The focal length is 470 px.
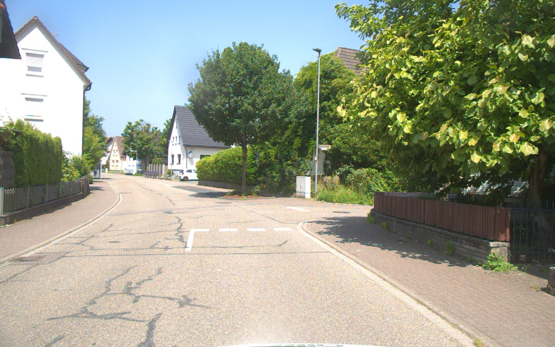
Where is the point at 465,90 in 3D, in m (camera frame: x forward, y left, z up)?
(8.12, -3.19, 1.32)

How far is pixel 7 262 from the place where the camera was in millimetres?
8043

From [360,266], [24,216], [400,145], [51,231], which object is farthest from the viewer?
[24,216]

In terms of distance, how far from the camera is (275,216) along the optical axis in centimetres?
1615

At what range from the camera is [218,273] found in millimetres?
7082

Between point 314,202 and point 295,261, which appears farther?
point 314,202

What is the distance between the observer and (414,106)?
9.11m

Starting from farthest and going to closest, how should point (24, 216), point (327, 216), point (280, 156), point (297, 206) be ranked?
point (280, 156), point (297, 206), point (327, 216), point (24, 216)

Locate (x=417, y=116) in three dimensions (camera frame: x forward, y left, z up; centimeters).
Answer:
(860, -249, 96)

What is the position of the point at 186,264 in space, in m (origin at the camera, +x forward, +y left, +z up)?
(7.78, 1.59, -1.49)

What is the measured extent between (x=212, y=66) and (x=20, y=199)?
12659 mm

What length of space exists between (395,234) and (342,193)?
1277 cm

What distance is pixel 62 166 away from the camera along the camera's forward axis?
725 inches

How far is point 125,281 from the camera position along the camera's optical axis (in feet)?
21.9

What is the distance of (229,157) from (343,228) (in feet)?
81.5

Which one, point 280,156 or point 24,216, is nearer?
point 24,216

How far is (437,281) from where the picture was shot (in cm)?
638

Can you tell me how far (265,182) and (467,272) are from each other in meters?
27.1

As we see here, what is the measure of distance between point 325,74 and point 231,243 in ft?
69.6

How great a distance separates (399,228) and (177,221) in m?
6.76

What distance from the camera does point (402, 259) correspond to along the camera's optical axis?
8.08 m

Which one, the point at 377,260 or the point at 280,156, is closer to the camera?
the point at 377,260

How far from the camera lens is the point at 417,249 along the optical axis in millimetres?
9073
